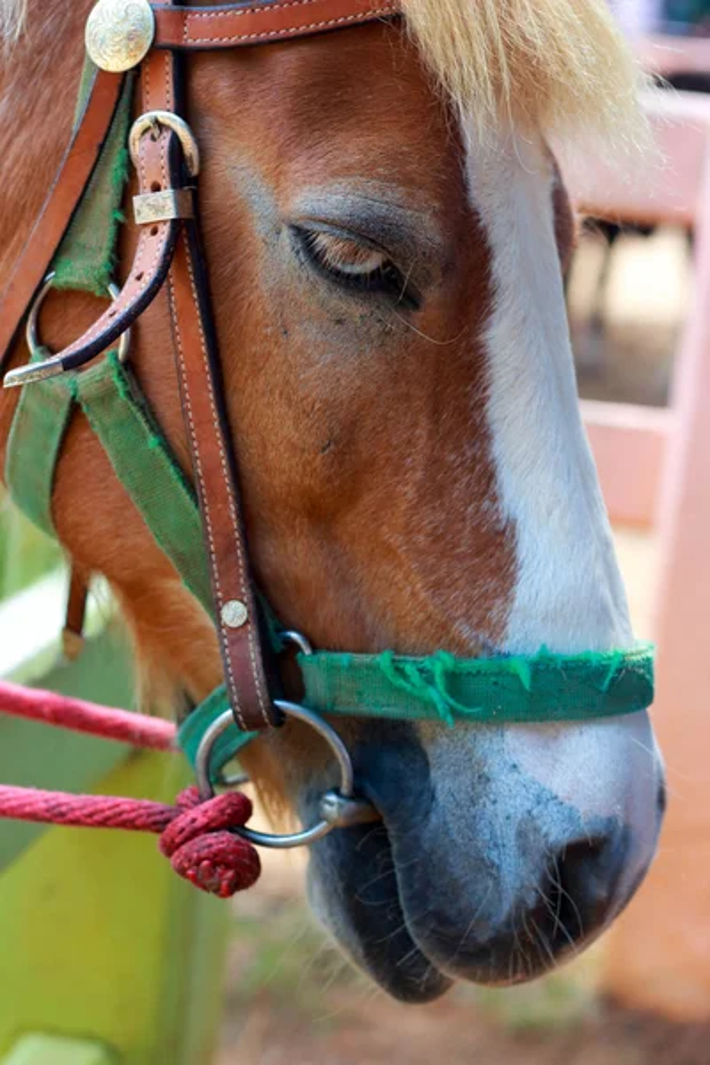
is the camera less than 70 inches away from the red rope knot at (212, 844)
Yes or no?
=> Yes.
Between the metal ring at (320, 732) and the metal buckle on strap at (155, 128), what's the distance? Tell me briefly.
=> approx 11.5 inches
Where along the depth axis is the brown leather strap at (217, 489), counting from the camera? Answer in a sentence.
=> Its depth is about 33.9 inches.
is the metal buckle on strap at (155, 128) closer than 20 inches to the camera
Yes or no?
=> No.
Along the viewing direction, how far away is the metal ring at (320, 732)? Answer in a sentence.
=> It's about 34.8 inches away.
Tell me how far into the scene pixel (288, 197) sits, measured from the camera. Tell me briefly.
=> Somewhere near 32.7 inches.
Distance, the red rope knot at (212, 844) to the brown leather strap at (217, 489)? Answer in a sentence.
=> They're about 6.7 inches apart.
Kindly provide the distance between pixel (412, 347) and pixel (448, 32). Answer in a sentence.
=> They're about 5.5 inches apart.
